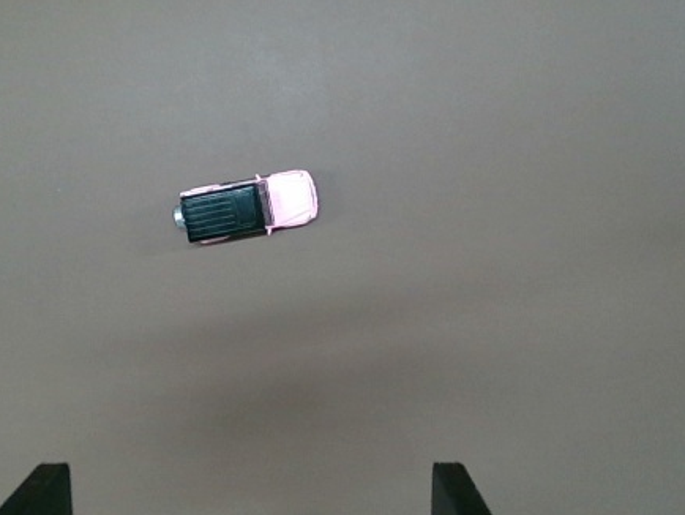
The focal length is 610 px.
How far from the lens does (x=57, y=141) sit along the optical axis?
561 millimetres

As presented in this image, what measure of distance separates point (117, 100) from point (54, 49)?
2.94 inches

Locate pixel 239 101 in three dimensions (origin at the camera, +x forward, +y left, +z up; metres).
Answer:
(0.571, 0.098, 0.148)

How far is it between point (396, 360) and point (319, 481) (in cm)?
14.9

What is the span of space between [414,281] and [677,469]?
0.342m

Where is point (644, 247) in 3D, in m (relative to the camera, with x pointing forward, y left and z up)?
(0.625, -0.296, 0.011)

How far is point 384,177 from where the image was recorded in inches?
23.36

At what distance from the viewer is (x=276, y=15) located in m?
0.562

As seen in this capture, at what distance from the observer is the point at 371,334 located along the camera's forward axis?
61.5cm

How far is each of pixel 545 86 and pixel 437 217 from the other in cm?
15.9

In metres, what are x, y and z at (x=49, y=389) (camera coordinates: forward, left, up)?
(0.595, 0.295, -0.133)

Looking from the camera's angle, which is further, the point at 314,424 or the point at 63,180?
the point at 314,424

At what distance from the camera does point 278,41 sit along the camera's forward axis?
0.565 m

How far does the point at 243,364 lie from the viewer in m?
0.609

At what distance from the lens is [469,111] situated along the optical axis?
0.590m

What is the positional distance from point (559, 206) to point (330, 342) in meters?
0.260

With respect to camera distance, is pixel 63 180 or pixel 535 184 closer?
pixel 63 180

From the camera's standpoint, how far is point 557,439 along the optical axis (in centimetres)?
64.7

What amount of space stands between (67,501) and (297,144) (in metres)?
0.467

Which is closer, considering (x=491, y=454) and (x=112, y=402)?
(x=112, y=402)

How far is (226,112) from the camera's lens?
1.875 feet
